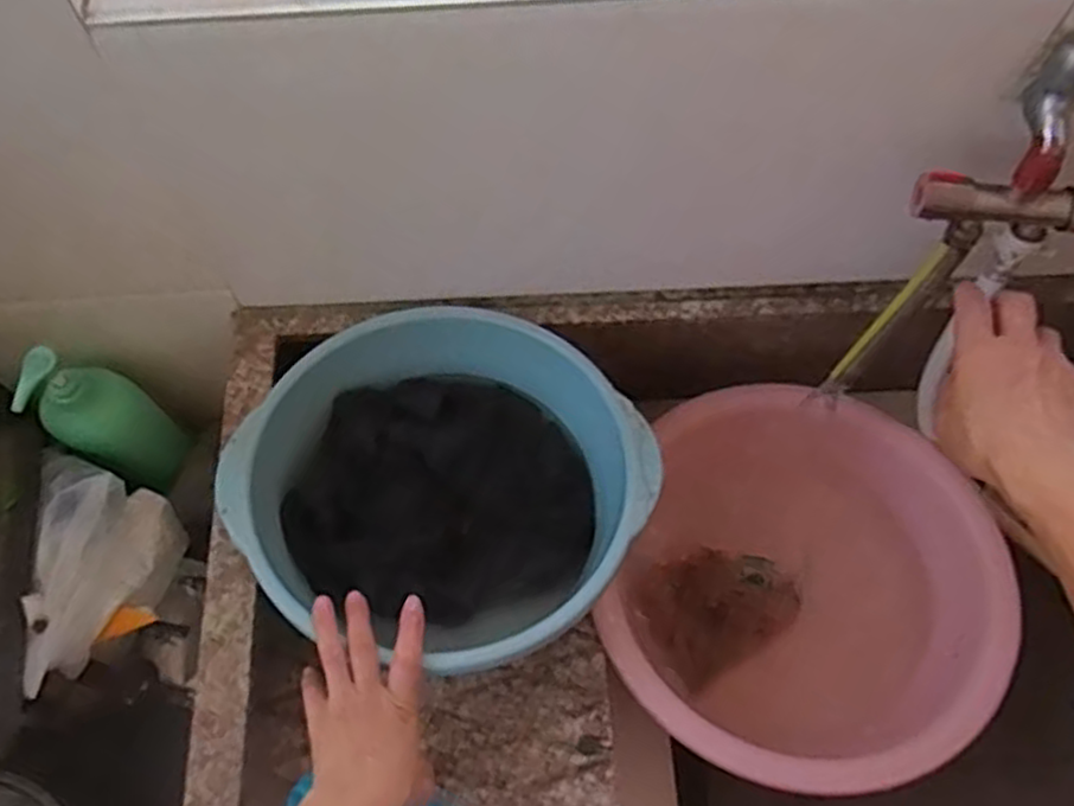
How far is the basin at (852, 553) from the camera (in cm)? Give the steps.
Endpoints: (592, 612), (1021, 612)
Actual span ≈ 37.3 cm
Span in the image = 1021 - 592 = 429 px
Focal length ≈ 840 px
Depth = focal length × actual span / span in the image = 840 × 37.3 / 429 = 73.0 cm
